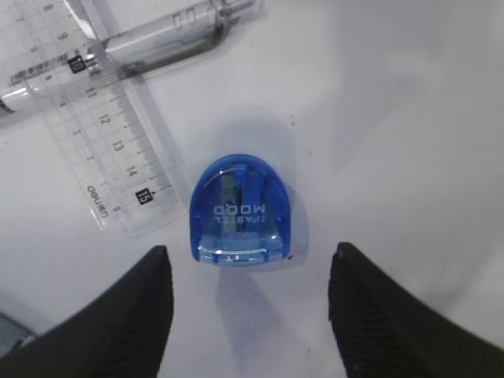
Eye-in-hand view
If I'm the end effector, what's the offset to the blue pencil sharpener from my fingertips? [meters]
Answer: 0.003 m left, 0.008 m up, 0.017 m forward
